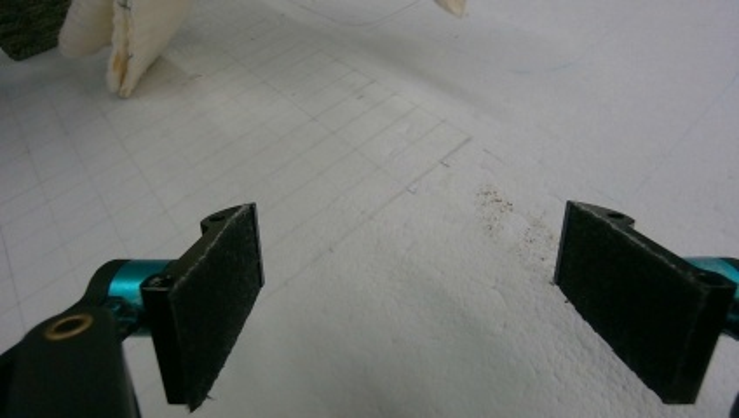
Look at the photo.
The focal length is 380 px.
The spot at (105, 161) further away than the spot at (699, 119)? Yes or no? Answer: yes
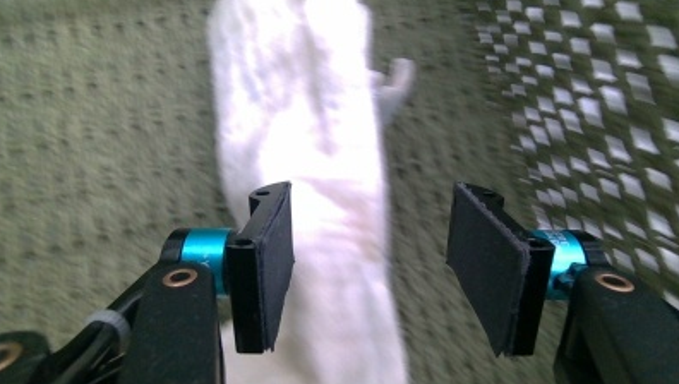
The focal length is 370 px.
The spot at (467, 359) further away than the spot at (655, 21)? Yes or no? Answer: yes
